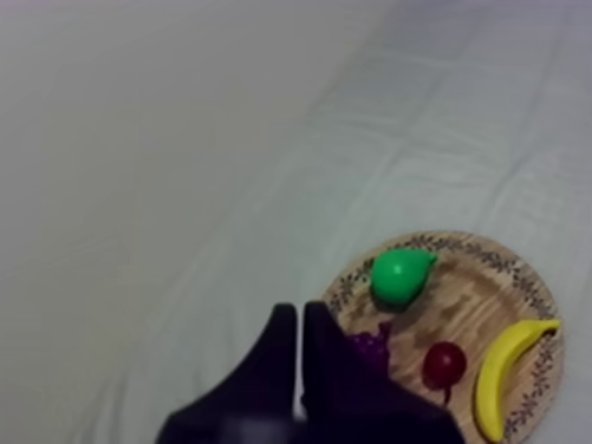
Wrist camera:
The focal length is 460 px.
The distance from the camera to the spot at x=110, y=95 is 555 mm.
The pear near x=401, y=274 has a depth from the camera of 543 mm.
The z-distance from the camera to the spot at x=86, y=393 is 634 mm.
The depth at the board near x=503, y=295 is 531 mm.
